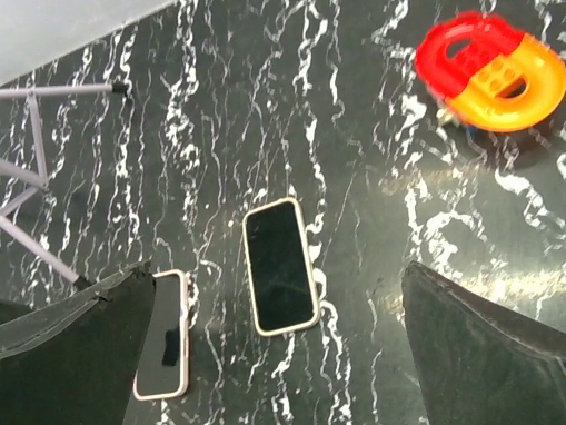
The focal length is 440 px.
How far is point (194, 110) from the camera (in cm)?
65.7
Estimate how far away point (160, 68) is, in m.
0.727
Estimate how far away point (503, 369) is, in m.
0.082
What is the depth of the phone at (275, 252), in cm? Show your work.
Real span ≈ 15.2 cm
Edges: (266, 205), (290, 331)
Apparent span = √((290 − 266)² + (331 − 205)²) = 128 px
Depth = focal length × real span / apparent span = 440 × 15.2 / 128 = 52.2 cm
